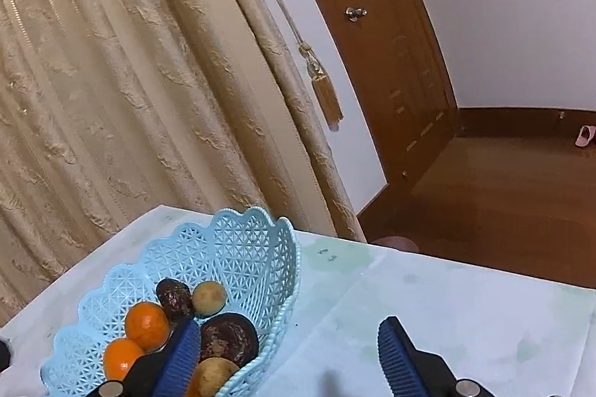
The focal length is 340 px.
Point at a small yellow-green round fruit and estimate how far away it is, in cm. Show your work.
Pixel: (209, 295)
Edges: (192, 303), (226, 292)
Span in pixels = sqrt((226 - 192)**2 + (303 - 292)**2) = 36 px
Physical span ~ 2.7 cm
Distance = focal length * physical span / span in pixels = 340 * 2.7 / 36 = 25.5 cm
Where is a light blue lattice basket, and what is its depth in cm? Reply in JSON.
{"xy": [245, 251], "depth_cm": 26.2}
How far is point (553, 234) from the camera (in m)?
1.041
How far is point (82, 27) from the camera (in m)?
0.580
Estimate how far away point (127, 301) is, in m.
0.274
